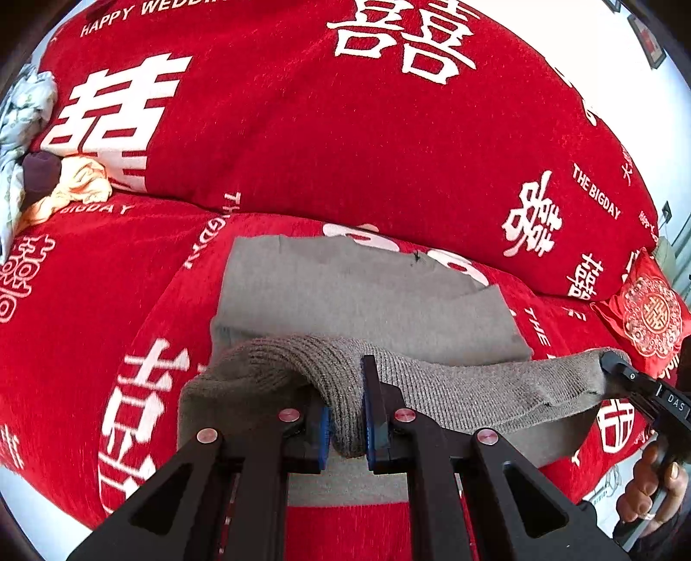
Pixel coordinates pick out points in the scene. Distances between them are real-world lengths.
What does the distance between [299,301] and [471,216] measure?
351 millimetres

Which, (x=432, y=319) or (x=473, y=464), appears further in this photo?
(x=432, y=319)

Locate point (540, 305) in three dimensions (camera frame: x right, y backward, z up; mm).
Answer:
(457, -512, -26)

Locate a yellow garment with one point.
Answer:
[82,181]

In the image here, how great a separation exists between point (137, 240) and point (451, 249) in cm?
56.2

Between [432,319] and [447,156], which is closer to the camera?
[432,319]

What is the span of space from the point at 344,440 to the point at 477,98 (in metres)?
0.506

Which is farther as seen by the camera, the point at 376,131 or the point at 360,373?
the point at 376,131

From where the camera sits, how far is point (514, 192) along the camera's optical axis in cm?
41.2

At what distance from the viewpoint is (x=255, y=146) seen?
1.166 feet

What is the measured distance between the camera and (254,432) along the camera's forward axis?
0.069 metres

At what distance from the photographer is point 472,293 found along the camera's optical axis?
404 mm

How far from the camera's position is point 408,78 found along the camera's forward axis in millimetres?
308

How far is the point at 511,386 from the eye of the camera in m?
0.156

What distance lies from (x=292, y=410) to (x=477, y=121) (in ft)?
1.602

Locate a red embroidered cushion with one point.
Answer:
(648, 319)

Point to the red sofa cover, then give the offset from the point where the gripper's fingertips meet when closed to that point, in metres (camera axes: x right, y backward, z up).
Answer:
(302, 130), offset (-0.068, -0.216, 0.284)

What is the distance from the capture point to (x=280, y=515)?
4.4 centimetres

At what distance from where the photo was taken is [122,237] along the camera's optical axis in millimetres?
288

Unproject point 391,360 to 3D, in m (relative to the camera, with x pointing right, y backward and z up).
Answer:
(0.023, -0.138, -0.035)

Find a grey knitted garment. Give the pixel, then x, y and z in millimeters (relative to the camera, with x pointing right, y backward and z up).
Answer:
(367, 294), at (25, -337, 0)
